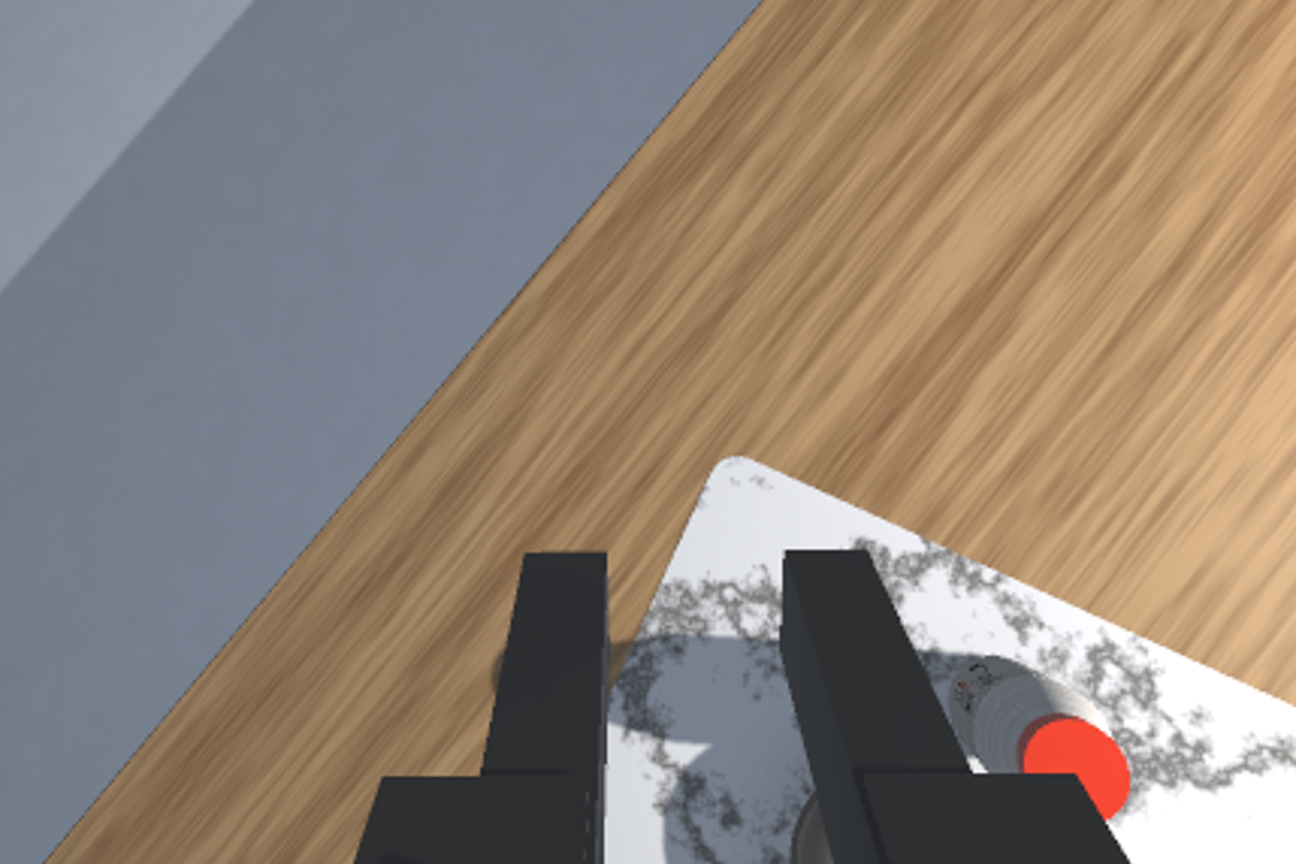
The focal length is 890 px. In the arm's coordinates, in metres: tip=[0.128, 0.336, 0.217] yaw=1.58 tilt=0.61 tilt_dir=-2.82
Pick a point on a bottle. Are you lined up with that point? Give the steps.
Bottle: at (1037, 729)
Going straight down, the gripper lands at: (784, 577)
Error right in the image ≈ 0.083 m
Error up in the image ≈ -0.046 m
Image right, in the arm's axes = (cos(yaw), sin(yaw)) = (cos(1.58), sin(1.58)) = (-0.009, 1.000)
Image up, in the arm's axes = (-sin(yaw), cos(yaw)) = (-1.000, -0.009)
Move = error right · image right + error up · image up = 0.083 · (-0.009, 1.000) + (-0.046) · (-1.000, -0.009) = (0.045, 0.083) m
Target = tip + move = (0.128, 0.336) + (0.045, 0.083) = (0.173, 0.419) m
Distance to move = √(0.045² + 0.083²) = 0.094 m
Lined up (within 0.02 m)? 0.094 ≥ 0.02, so no
